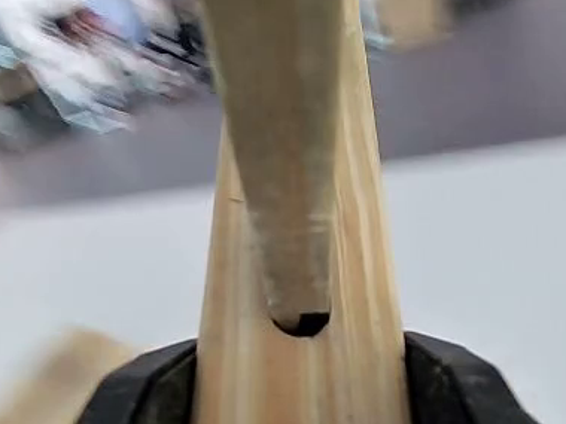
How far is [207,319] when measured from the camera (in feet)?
0.301

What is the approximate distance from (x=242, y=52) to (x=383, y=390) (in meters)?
0.060

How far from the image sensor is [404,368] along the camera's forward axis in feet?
0.263

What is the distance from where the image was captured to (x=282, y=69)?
0.048 m

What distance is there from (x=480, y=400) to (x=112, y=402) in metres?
0.055

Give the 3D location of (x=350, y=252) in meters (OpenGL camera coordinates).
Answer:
(0.015, -0.009, -0.098)

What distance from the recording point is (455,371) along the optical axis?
0.218 feet

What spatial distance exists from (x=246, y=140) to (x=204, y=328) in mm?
49

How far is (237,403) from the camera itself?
3.07 inches

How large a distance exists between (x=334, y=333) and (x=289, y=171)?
40mm

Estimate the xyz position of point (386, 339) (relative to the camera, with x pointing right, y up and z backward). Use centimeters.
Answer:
(2.0, -2.5, -8.4)

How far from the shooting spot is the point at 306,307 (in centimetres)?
8.1

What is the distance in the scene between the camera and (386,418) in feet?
0.241

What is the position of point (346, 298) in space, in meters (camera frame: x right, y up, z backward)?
(0.013, -0.018, -0.090)

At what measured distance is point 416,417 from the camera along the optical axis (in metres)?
0.074

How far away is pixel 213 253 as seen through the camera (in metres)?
0.105
